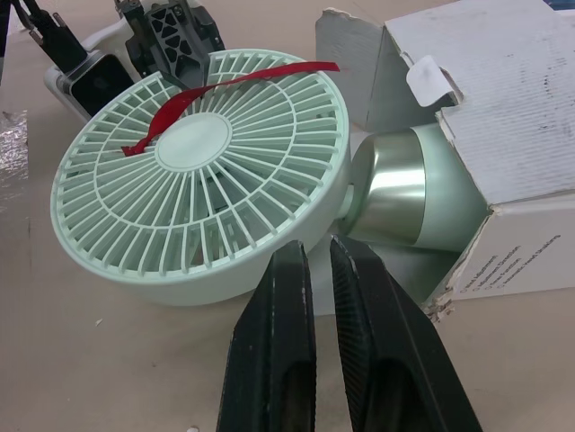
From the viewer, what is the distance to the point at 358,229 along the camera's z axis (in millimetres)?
185

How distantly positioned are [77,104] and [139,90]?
0.067m

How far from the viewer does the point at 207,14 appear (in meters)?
0.232

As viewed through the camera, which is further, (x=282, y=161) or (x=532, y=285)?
(x=532, y=285)

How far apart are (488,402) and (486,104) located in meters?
0.138

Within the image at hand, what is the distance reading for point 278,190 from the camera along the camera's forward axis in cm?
14.1

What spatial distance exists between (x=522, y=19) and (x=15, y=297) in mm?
327

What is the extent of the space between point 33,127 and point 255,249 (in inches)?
10.74

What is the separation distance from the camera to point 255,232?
0.134m

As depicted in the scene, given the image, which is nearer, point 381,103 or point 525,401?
point 525,401

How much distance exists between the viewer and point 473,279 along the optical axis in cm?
16.6

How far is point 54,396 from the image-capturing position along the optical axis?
0.169 m

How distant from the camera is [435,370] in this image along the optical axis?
0.058m

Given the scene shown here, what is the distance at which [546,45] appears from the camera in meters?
0.180

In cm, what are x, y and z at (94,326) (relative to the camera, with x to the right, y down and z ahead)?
(-10.4, 5.9, 19.0)

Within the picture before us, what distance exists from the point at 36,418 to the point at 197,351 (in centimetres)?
7.7

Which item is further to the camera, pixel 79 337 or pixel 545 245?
pixel 79 337

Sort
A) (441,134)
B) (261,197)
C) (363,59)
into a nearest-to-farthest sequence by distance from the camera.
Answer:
1. (261,197)
2. (441,134)
3. (363,59)

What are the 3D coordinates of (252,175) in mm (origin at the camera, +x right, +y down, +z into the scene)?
(-14, -18, 146)

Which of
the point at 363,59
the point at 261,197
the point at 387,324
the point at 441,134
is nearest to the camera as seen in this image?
the point at 387,324

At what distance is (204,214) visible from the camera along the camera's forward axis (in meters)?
0.144

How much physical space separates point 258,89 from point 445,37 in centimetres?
10.9

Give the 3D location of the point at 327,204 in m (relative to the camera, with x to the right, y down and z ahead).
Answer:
(0.016, -0.005, 0.142)
